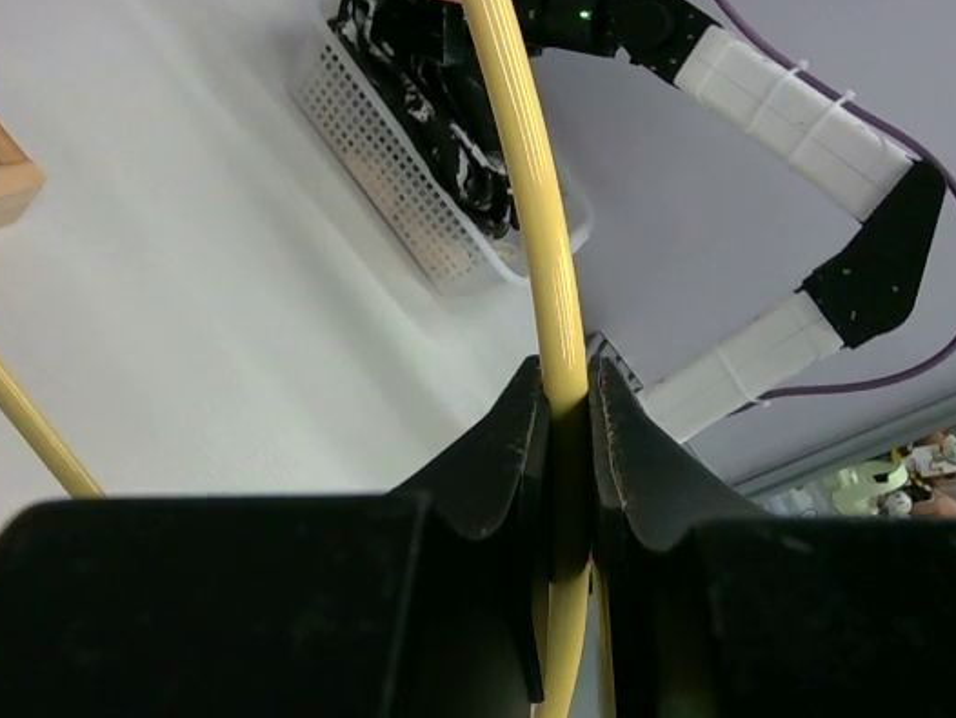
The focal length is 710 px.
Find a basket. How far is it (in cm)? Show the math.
Pixel: (340, 100)
Endpoints: (308, 32), (492, 284)
Span in the image = √((492 - 308)² + (284 - 32)²) = 312 px
Actual span ≈ 29.4 cm
Distance from the camera = focal length × actual span / span in the image = 710 × 29.4 / 312 = 66.9 cm
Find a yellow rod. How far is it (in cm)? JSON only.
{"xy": [538, 199], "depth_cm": 10.6}
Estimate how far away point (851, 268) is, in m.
0.499
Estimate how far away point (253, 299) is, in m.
0.565
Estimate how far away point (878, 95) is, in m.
0.749
